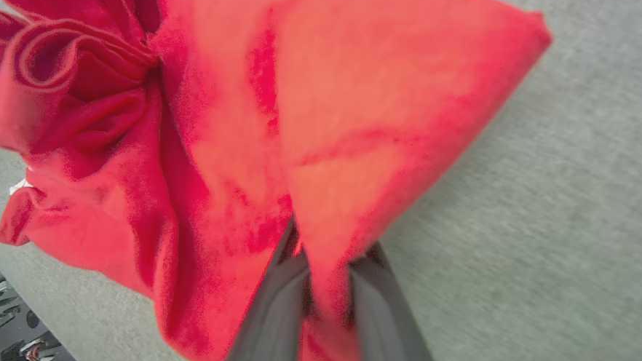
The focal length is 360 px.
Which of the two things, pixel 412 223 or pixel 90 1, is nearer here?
pixel 412 223

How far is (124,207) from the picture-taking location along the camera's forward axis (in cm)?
13.6

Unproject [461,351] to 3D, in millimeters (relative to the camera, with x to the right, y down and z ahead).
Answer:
(49, 60, 121)

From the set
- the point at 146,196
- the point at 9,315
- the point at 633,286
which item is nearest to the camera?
the point at 633,286

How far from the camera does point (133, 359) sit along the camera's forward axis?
17.5 cm

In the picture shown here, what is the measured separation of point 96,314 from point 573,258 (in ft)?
0.72

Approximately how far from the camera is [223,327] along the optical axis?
0.14 metres

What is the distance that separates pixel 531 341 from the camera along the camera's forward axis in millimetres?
115

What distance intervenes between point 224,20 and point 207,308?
0.383ft

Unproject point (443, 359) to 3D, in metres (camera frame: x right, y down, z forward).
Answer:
(0.043, 0.063, 0.123)

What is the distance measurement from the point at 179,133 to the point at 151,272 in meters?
0.06

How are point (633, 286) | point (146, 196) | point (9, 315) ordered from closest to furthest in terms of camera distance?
point (633, 286)
point (146, 196)
point (9, 315)

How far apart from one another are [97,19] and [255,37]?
79mm

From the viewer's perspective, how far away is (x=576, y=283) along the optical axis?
11.3 cm

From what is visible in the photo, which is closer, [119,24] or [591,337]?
[591,337]

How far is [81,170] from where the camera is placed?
0.14 metres

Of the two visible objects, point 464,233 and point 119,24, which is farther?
point 119,24

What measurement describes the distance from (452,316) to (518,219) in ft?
0.13

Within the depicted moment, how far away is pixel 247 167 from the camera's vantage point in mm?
144

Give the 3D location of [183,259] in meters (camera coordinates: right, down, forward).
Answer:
(-0.058, 0.033, 0.148)

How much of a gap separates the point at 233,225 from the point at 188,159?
38mm

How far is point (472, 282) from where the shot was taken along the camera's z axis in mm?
122

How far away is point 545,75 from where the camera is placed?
0.12 m
